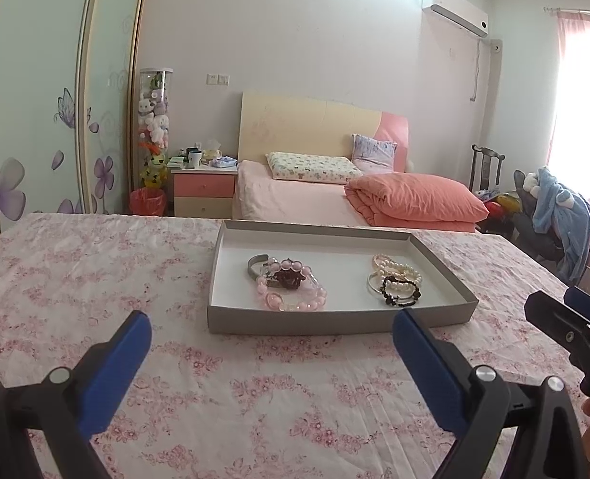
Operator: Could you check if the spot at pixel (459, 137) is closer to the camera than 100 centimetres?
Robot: no
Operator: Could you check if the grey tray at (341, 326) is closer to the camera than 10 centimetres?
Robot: no
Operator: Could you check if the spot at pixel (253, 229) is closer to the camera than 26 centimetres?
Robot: no
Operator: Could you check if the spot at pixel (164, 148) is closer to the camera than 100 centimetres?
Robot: no
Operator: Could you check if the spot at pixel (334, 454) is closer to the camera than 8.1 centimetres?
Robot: no
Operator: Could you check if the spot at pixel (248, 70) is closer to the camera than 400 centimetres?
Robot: yes
